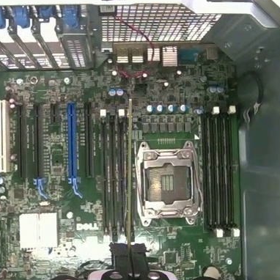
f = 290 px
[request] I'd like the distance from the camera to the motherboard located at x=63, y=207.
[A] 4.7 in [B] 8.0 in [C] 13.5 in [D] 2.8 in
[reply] [C]
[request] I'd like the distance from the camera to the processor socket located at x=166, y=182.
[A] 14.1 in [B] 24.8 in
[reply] [A]
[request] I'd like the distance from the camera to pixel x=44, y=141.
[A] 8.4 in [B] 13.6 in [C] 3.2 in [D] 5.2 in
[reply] [B]
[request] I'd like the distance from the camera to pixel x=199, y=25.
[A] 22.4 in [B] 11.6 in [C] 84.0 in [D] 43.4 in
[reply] [B]
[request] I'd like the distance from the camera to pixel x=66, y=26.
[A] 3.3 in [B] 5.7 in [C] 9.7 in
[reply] [C]
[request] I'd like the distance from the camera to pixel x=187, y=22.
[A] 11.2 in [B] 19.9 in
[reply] [A]
